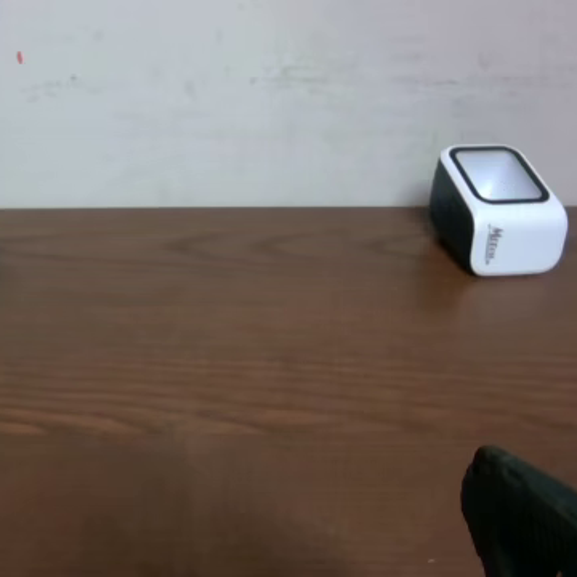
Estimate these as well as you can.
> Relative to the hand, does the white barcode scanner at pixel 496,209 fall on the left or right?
right
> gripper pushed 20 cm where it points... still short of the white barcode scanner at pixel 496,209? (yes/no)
yes
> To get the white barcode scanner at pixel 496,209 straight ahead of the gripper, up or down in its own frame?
down
